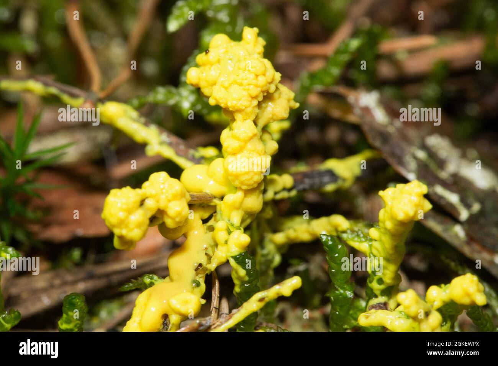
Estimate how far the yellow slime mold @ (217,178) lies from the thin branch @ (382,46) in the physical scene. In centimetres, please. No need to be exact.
4 cm
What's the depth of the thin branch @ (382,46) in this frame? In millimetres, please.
91 mm
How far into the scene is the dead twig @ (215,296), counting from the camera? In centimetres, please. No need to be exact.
6 cm
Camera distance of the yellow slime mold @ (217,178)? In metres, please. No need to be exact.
0.06 m
